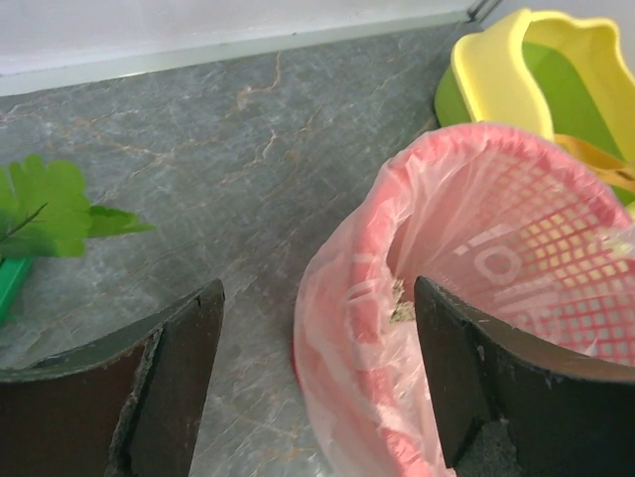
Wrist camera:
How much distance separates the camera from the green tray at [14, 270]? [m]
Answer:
0.26 meters
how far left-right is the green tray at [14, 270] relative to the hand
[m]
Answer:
0.21 meters left
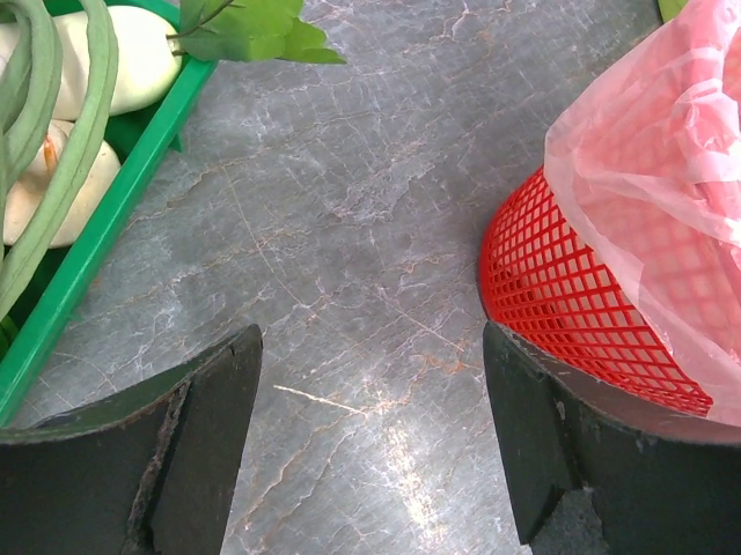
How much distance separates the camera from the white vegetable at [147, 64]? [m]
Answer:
0.25 meters
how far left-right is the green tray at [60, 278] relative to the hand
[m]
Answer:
0.15 meters left
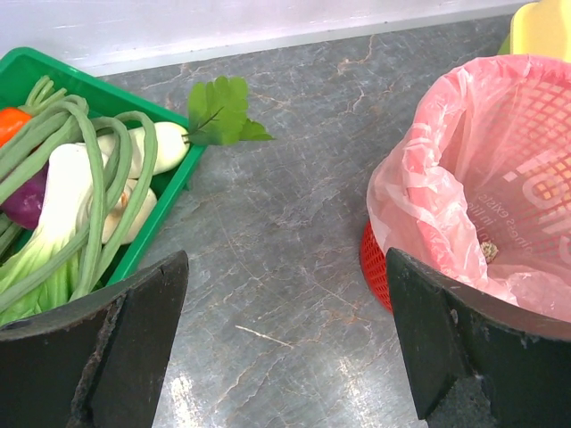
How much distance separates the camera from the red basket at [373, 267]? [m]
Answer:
0.38 meters
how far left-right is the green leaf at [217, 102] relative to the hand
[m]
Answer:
0.07 meters left
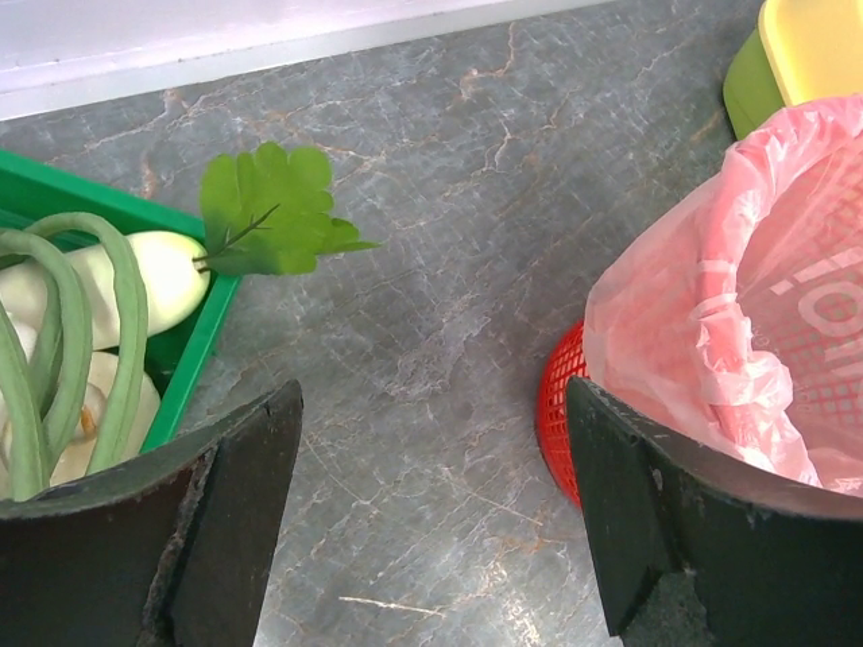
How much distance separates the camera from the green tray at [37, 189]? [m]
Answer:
0.29 meters
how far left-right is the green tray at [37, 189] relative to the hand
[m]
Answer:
0.22 meters left
